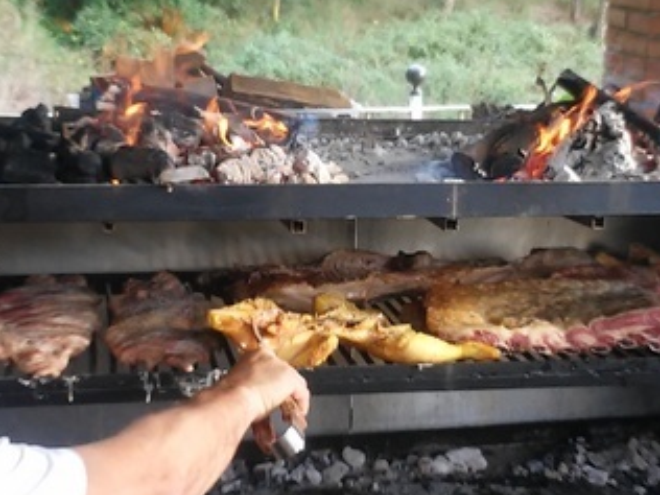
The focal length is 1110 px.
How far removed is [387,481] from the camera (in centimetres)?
421

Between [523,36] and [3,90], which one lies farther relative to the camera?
[523,36]

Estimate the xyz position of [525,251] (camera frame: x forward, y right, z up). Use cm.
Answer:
(424, 73, -1)

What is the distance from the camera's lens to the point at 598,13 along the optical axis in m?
16.7

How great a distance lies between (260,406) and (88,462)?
0.55 metres

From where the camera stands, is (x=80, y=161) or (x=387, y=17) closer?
(x=80, y=161)

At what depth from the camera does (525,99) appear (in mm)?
14850

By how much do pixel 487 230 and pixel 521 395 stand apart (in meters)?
0.74

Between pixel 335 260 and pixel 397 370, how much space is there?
0.75 meters

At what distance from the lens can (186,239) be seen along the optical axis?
3993mm

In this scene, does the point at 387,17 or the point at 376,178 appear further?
the point at 387,17

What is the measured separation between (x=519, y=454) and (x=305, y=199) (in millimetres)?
1914

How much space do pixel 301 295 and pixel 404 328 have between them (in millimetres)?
406

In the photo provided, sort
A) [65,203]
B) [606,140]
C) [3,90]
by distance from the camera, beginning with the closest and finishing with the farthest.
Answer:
[65,203] → [606,140] → [3,90]

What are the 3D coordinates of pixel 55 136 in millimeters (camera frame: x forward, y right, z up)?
(3307, -830, 334)

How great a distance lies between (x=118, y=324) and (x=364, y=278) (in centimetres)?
86

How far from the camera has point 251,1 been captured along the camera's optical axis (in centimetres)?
1575

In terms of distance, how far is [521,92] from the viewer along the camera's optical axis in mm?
15070

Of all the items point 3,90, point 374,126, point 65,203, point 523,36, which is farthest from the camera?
point 523,36

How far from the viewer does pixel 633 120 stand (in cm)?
372

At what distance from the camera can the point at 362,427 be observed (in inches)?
173

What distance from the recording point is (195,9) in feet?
49.2

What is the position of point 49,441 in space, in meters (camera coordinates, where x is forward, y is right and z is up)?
(4.07, -1.03, -0.71)
